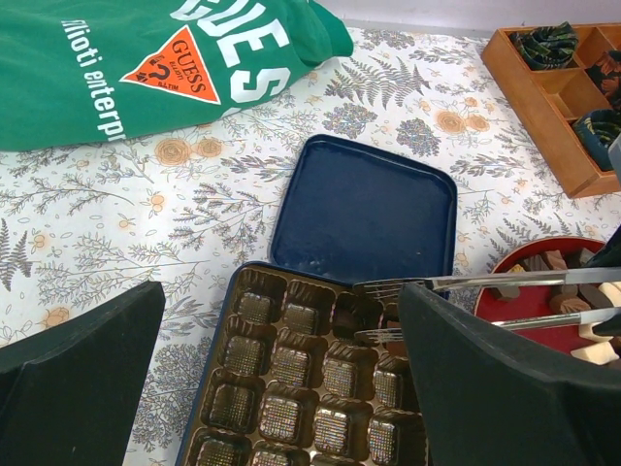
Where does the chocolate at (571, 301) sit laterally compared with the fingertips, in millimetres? right by 288 mm
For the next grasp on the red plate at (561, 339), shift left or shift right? right
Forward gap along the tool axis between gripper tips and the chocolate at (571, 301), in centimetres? 13.7 cm
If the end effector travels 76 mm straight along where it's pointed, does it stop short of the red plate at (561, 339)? yes
